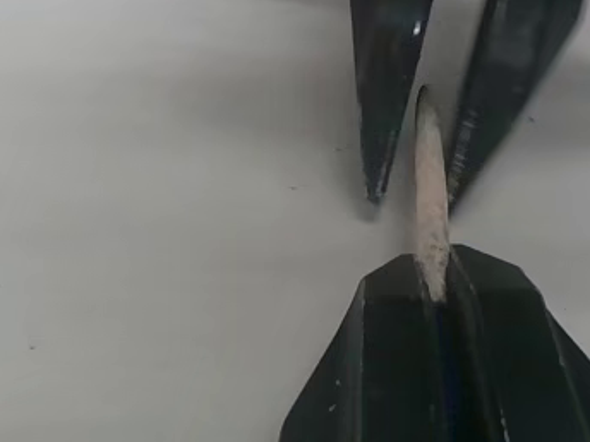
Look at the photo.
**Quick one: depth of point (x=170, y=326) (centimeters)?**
Depth: 10.6 centimeters.

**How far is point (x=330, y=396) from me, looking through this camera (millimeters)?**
Estimated at 68 millimeters.

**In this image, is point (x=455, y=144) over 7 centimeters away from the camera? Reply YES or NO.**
YES

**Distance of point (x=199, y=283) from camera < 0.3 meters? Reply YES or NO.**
YES

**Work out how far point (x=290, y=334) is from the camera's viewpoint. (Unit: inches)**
Its depth is about 4.1 inches.

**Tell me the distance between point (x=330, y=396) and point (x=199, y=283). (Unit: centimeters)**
I'd say 4.7 centimeters.

